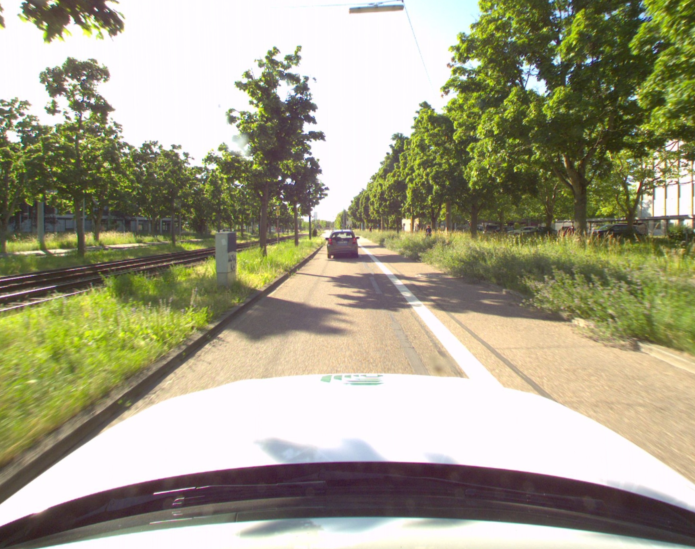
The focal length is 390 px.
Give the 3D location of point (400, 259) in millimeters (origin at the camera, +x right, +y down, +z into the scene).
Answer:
(2610, -768, 19056)

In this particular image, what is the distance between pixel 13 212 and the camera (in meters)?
31.9

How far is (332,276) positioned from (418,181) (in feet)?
56.1

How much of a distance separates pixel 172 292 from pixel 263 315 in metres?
3.27

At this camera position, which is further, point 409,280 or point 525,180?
point 525,180

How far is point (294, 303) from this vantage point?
8.21 m

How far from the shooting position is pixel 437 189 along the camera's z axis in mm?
25450

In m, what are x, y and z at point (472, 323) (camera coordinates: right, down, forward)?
(1.98, 0.75, 6.25)

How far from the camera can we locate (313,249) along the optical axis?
87.3 ft

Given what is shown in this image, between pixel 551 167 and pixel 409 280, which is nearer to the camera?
pixel 409 280

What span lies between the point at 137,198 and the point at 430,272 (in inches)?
2007

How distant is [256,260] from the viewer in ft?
47.8

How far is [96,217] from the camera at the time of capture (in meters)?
42.6

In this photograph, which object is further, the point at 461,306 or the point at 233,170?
the point at 233,170

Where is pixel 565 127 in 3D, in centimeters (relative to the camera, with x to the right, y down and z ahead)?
(733, -487, 1247)

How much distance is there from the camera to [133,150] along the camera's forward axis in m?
51.6

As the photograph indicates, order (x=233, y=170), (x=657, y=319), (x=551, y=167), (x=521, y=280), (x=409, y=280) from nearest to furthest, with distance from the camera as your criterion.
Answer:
(x=657, y=319)
(x=521, y=280)
(x=409, y=280)
(x=233, y=170)
(x=551, y=167)

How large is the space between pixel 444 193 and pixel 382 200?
69.8 feet

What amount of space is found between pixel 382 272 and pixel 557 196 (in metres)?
33.5

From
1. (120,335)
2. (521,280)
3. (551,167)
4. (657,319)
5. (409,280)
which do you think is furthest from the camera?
(551,167)

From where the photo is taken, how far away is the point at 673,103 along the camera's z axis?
7024mm

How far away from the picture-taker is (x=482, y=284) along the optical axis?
10.1m

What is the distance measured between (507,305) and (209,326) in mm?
5372
